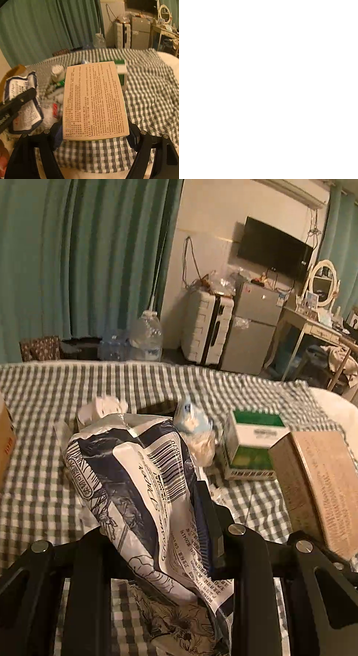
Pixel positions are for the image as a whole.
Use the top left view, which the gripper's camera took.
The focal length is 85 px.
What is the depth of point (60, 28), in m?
1.344
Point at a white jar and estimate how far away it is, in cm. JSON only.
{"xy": [57, 71], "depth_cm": 31.0}
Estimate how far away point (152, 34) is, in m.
1.202
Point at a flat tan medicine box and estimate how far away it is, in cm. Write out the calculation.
Pixel: (94, 99)
Opposite edges: (63, 104), (123, 98)
Size in pixels = √((123 − 63)² + (104 − 98)²) = 60 px
Real size ≈ 6.7 cm
Distance from the camera = focal length × real size ÷ size in pixels = 85 × 6.7 ÷ 60 = 9.5 cm
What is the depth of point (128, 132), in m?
0.075
